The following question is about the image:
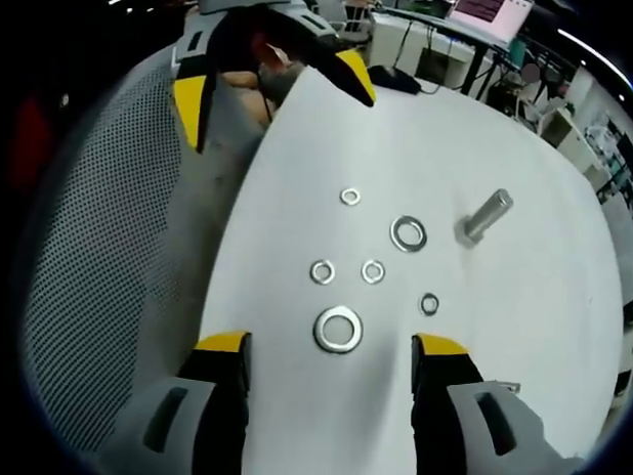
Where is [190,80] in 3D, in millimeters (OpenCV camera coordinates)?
(-85, -105, 98)

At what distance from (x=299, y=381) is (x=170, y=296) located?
128 millimetres

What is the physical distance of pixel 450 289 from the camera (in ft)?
0.519

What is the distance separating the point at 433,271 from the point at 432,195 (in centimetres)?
8.5

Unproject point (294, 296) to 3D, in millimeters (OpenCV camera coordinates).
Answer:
(-17, 44, 159)

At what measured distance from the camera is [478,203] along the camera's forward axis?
199mm

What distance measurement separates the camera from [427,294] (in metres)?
0.157

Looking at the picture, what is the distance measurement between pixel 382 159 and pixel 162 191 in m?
0.219

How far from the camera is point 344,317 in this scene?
0.151 metres

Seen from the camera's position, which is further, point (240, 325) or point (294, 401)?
point (240, 325)

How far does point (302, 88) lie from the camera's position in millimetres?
302

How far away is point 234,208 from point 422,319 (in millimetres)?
192

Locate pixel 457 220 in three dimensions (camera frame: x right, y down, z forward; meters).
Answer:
(0.143, -0.018, 0.188)

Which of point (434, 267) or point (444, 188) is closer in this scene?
point (434, 267)

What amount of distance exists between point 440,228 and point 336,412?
183 mm

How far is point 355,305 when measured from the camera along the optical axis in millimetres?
155

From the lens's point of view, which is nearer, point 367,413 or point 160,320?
point 367,413

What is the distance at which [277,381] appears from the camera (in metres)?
0.131

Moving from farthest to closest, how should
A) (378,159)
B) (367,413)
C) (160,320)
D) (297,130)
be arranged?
(297,130), (378,159), (160,320), (367,413)

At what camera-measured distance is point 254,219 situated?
0.189m

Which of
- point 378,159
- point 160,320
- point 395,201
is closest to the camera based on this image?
point 160,320

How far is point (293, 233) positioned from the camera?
182 millimetres

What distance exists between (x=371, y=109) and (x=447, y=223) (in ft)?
0.658
